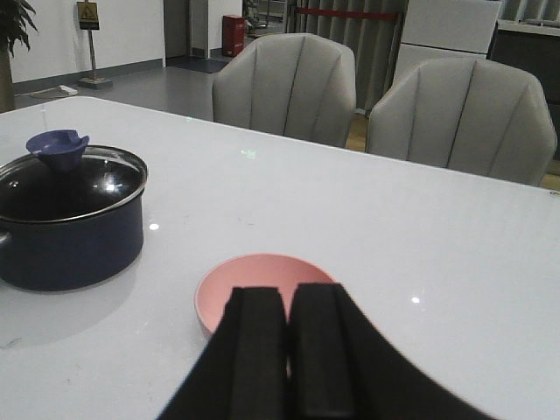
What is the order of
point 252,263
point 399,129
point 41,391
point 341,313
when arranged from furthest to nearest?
point 399,129, point 252,263, point 41,391, point 341,313

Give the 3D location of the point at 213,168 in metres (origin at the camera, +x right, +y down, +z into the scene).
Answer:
(-0.117, -0.057, 0.784)

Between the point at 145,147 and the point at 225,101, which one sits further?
the point at 225,101

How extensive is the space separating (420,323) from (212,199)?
35.7 cm

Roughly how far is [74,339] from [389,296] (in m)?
0.33

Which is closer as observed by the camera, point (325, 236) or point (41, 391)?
point (41, 391)

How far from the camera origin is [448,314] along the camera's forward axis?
0.48 meters

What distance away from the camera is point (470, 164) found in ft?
4.11

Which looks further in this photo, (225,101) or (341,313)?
(225,101)

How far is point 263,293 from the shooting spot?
0.341 ft

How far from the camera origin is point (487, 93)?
1.22 metres

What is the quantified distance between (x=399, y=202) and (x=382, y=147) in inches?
22.36

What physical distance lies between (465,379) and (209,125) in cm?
76.9

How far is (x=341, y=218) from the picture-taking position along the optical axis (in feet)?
2.15

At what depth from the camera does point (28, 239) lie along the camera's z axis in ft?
1.37

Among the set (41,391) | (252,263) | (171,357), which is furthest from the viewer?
(252,263)

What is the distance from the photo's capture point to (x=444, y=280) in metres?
0.53

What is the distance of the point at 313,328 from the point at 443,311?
0.44m

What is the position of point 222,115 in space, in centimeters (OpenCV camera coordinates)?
(-18.3, -28.3, 143.9)

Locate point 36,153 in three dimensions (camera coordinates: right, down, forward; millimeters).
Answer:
(-246, -47, 443)

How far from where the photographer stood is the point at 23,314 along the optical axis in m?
0.42

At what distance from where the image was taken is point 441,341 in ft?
1.44

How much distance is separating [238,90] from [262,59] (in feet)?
0.44
